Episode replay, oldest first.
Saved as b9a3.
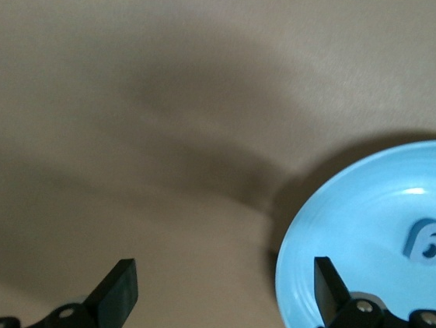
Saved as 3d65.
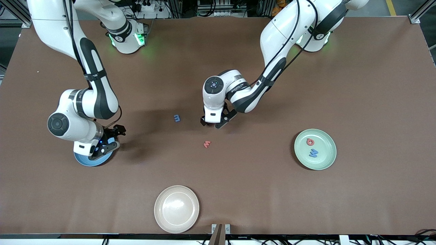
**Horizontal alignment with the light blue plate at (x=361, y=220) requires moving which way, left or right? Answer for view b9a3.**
Right

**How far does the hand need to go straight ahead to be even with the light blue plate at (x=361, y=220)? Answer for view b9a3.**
5 cm

